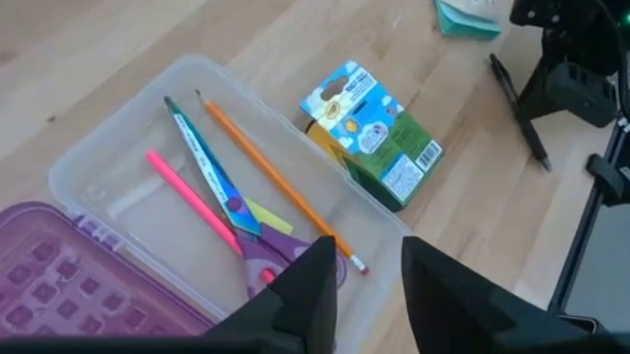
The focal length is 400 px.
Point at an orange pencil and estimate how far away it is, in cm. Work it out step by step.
Position in the image: (215, 110)
Edges: (196, 92), (367, 272)
Size in the image = sqrt((367 - 196)**2 + (272 - 92)**2) = 248 px
True size ~ 18.8 cm
Distance = focal length * true size / size in the image = 400 * 18.8 / 248 = 30.3 cm
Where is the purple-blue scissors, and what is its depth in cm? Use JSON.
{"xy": [273, 249], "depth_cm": 27.5}
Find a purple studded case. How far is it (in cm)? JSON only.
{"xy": [33, 281], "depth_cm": 23.3}
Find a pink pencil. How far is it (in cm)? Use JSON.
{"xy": [154, 158], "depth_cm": 27.5}
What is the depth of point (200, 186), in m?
0.285
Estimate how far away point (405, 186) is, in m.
0.319
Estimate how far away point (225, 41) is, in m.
0.324
